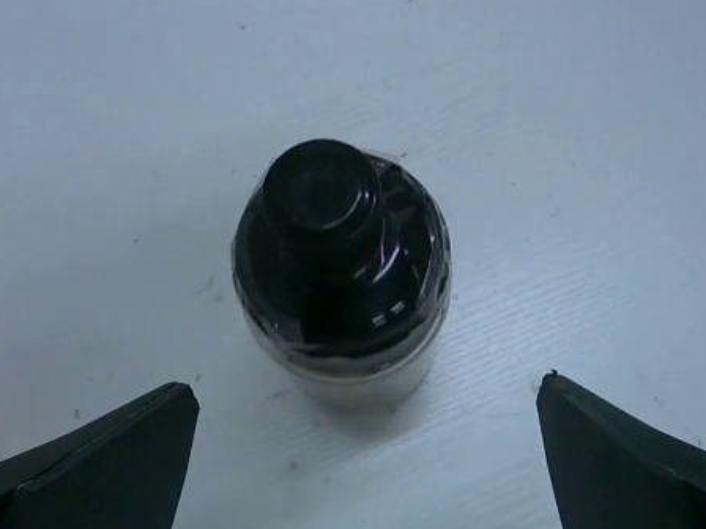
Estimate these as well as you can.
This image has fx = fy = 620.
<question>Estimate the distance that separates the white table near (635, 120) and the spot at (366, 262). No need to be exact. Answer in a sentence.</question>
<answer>From the white table near (635, 120) to the spot at (366, 262) it is 20 cm.</answer>
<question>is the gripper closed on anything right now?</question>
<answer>No, the jaws are open.</answer>
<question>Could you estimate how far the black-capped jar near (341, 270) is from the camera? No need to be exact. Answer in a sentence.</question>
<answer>The distance from the camera to the black-capped jar near (341, 270) comes out to 14 cm.</answer>
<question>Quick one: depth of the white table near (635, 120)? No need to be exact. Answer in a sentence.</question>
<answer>From where the picture was taken, the white table near (635, 120) is about 29 cm away.</answer>
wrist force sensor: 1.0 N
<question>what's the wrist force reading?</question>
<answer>The wrist force sensor reads 1.0 N.</answer>
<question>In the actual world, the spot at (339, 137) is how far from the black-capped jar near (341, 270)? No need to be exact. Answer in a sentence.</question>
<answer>The Euclidean distance from the spot at (339, 137) to the black-capped jar near (341, 270) measures 16 cm.</answer>
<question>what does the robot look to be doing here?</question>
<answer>It seems to be lining up its open gripper to grasp the black-topped container.</answer>
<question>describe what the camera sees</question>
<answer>A small container with a glossy black knobbed top and clear wrap around it stands on a white surface, with two dark gripper fingers at the bottom corners.</answer>
